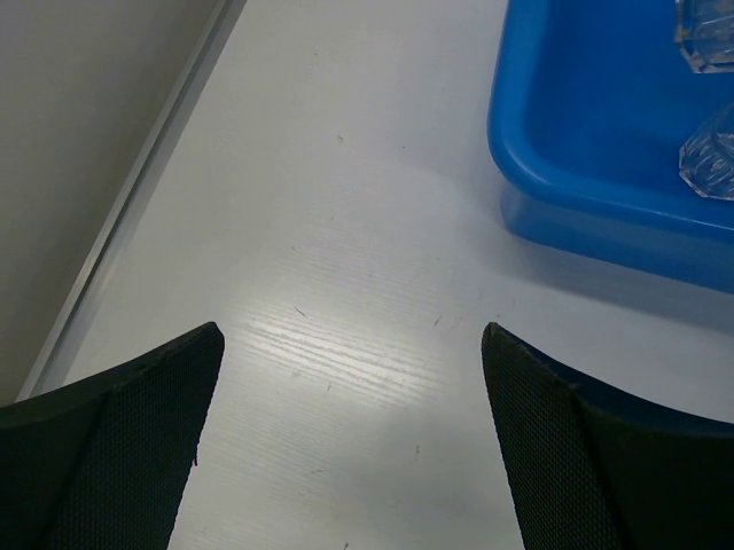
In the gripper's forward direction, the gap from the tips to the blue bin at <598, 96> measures 31.5 cm.
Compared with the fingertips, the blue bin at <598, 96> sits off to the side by 21.8 cm right.
